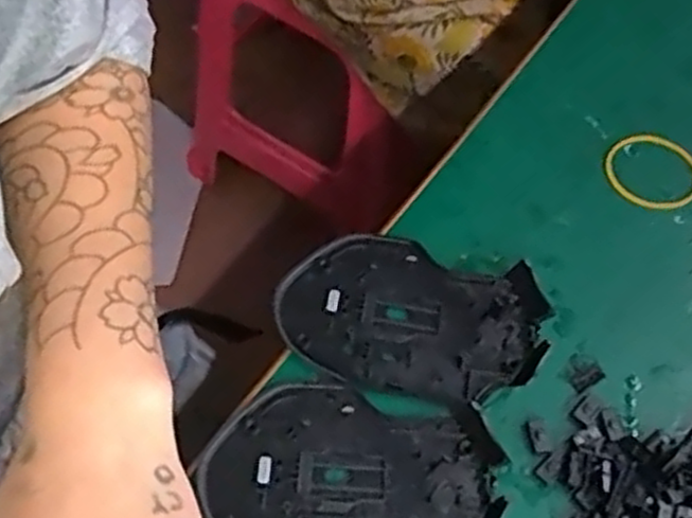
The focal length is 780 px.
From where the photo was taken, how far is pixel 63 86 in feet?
1.156

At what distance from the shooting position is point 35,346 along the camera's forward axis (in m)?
0.302

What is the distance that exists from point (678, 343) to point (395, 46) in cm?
47.3

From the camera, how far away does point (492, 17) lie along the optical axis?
714 mm

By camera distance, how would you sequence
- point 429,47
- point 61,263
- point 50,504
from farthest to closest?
point 429,47 > point 61,263 > point 50,504

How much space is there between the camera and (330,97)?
1.378 metres

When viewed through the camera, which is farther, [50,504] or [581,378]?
[581,378]

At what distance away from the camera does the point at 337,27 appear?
764 mm

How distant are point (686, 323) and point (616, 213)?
0.065m

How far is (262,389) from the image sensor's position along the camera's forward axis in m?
0.329

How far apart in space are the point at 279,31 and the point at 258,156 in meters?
0.387

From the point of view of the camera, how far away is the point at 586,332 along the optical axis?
345 mm

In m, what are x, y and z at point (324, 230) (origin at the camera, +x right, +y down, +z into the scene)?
(-0.035, -0.047, 1.307)

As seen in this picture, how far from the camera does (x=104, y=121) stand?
1.182 feet

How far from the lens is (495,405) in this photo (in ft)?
1.078

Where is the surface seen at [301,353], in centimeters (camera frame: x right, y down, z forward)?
(-1.9, 4.0, 33.3)

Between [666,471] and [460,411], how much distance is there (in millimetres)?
84

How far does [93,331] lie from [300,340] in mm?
85

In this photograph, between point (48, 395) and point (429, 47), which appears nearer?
point (48, 395)

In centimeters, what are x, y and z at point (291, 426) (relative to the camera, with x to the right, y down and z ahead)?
(-2.2, 6.9, 32.1)

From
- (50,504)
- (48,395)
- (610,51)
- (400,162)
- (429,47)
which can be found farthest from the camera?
(400,162)

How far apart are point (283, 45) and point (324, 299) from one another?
3.723 ft

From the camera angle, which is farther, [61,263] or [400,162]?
[400,162]
